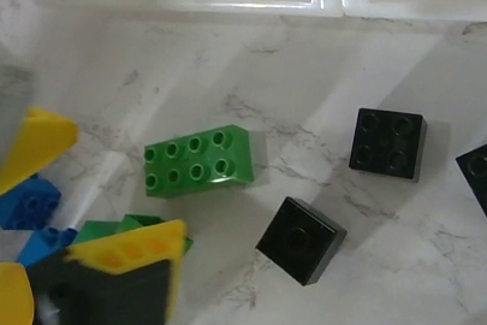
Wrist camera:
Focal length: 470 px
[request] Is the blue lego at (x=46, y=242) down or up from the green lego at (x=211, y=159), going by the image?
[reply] down
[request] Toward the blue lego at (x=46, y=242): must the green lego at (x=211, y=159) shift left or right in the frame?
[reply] left
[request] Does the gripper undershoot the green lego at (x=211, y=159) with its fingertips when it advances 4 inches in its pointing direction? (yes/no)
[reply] Yes
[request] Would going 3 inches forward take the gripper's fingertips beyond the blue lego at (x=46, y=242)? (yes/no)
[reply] No
